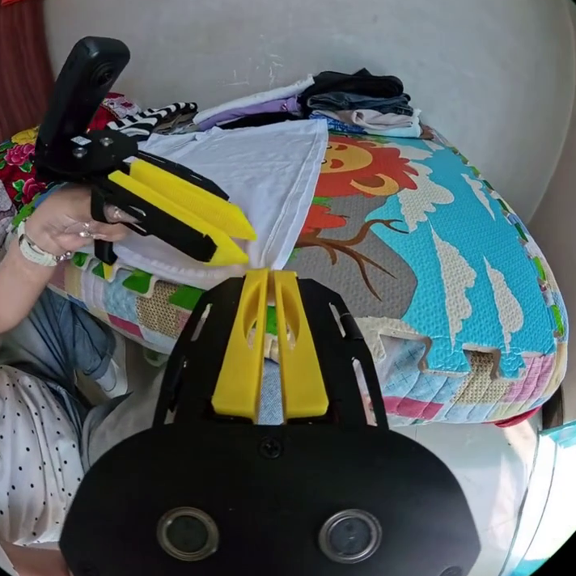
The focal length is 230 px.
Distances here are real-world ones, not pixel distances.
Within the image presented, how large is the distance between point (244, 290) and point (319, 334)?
0.126 ft

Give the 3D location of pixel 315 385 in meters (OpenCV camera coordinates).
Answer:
(0.009, 0.030, 0.067)

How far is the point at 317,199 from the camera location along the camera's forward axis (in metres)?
0.327

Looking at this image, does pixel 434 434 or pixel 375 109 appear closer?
pixel 375 109

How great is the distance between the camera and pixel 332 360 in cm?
7.4

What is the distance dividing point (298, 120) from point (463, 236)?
2.240 ft

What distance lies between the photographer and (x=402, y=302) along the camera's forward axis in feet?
0.685

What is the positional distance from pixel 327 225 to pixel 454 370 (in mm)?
217

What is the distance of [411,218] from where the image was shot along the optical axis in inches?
11.34

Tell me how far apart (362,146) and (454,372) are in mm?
554

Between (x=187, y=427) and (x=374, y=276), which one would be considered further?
(x=374, y=276)

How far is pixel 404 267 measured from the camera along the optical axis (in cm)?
23.5

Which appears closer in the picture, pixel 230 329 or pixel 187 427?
pixel 187 427

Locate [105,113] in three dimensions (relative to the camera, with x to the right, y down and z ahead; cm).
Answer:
(-95.2, -91.0, 72.6)

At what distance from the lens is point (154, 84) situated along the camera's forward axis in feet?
2.648

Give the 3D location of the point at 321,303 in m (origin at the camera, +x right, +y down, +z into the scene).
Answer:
(0.014, 0.007, 0.095)

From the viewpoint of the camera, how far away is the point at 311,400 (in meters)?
0.063

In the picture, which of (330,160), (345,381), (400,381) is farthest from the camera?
(330,160)

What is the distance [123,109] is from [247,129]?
93.9cm

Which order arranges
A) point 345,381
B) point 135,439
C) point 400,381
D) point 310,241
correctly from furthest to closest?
1. point 310,241
2. point 400,381
3. point 345,381
4. point 135,439

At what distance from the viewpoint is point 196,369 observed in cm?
6.8

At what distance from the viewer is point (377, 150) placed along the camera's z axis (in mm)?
480

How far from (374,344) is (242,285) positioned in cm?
13.6
